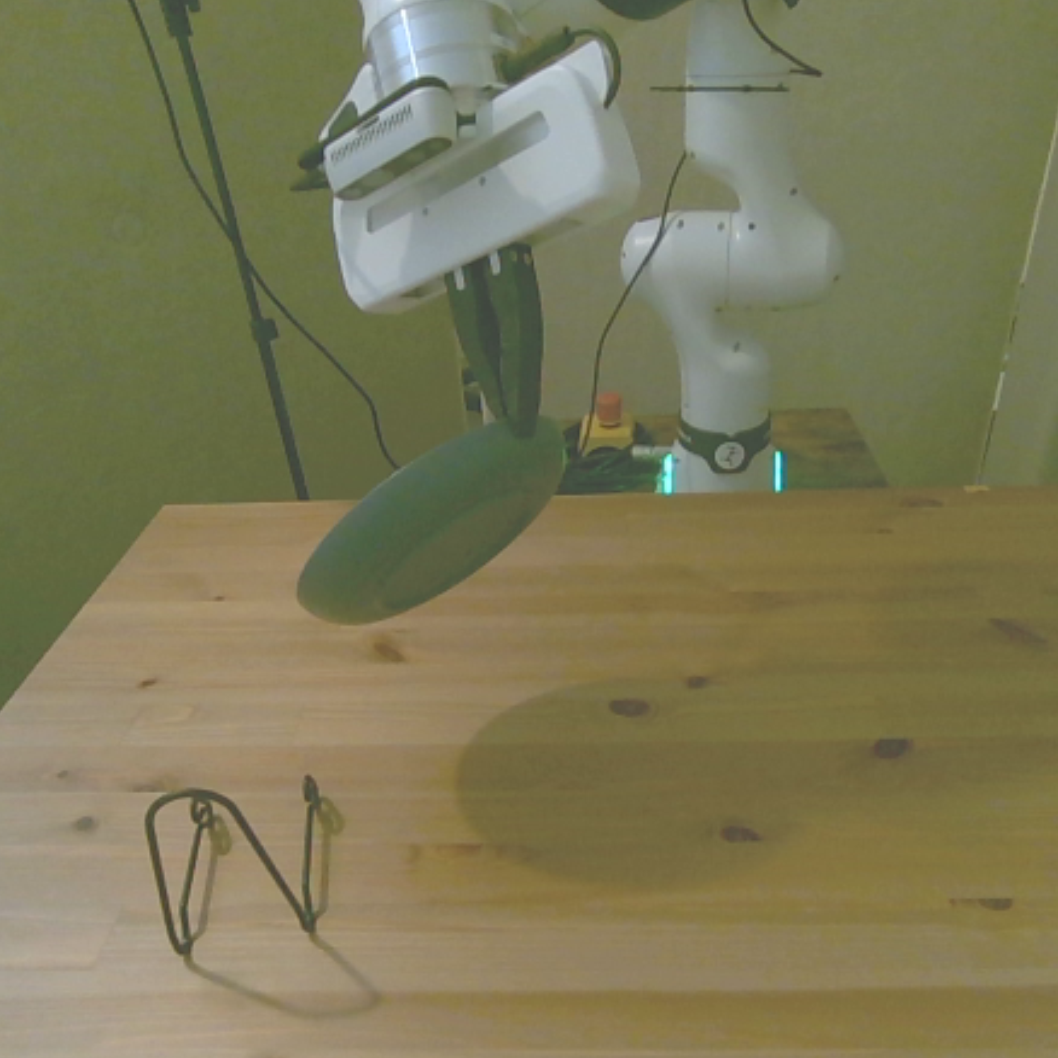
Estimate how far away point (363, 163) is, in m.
0.538
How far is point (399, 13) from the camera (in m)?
0.488
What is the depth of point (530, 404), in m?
0.531
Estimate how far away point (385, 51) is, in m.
0.496
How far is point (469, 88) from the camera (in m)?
0.496
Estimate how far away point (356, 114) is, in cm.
52.7
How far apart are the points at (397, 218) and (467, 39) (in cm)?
10.3
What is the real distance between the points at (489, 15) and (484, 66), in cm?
3.0
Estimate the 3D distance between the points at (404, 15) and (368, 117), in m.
0.055
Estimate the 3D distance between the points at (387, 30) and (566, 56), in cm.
10.3
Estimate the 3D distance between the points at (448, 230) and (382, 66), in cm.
8.8
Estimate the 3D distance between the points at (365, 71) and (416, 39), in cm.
4.1
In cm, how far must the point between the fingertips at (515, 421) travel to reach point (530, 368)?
3.1
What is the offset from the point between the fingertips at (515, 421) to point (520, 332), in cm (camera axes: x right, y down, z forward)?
0.4, -4.8, -1.5
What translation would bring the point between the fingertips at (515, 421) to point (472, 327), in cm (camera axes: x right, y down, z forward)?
-2.4, -5.3, -0.5
